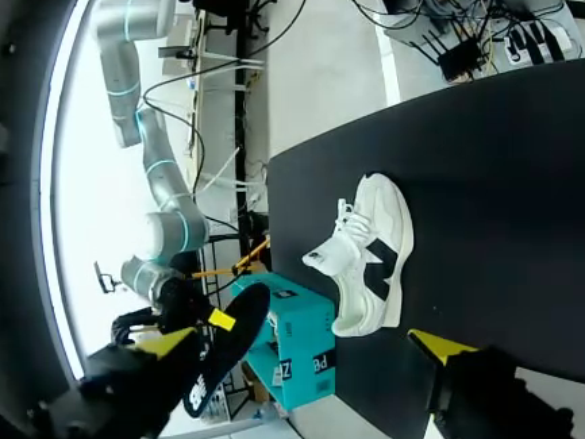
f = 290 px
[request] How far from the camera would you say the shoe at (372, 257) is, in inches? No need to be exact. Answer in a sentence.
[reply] The shoe at (372, 257) appears at a camera distance of 18 in.
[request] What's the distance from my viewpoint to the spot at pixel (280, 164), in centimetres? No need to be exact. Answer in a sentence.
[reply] Along the camera's viewing axis, the spot at pixel (280, 164) is 90 cm out.
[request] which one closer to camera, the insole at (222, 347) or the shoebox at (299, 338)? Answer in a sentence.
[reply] Looking at the insole at (222, 347) and the shoebox at (299, 338), what sits nearer the lens is the insole.
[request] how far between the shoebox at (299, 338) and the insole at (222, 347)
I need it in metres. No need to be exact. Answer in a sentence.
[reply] The shoebox at (299, 338) and the insole at (222, 347) sit about 0.27 m from each other.
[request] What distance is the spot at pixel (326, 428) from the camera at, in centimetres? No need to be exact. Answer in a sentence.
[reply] The range from the camera to the spot at pixel (326, 428) is 218 cm.
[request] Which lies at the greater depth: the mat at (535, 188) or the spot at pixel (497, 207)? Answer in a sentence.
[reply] In this photo, of the mat at (535, 188) and the spot at pixel (497, 207), the more distant one is the spot at pixel (497, 207).
